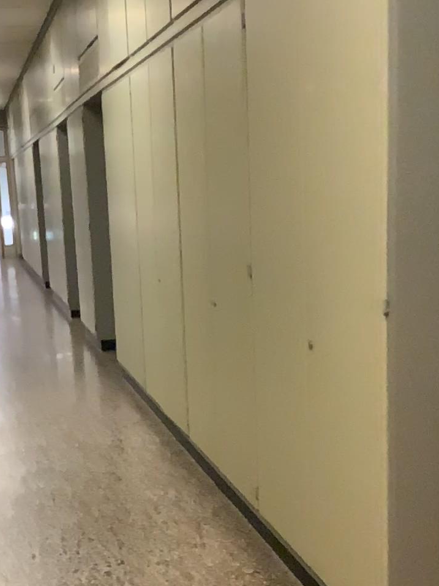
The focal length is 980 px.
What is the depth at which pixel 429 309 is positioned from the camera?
268 centimetres

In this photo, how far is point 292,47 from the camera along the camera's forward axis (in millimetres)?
3253

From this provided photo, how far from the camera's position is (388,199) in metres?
2.61

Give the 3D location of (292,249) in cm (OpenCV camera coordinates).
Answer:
(24, -14, 338)

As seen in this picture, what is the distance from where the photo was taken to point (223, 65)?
160 inches

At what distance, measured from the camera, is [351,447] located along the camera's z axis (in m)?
2.92

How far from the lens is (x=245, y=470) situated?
164 inches

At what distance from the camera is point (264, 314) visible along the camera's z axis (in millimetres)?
3743

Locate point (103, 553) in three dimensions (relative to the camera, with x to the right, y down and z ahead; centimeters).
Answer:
(-48, 108, 399)

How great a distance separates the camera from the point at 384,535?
2.71 meters

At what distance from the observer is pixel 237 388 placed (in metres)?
4.20
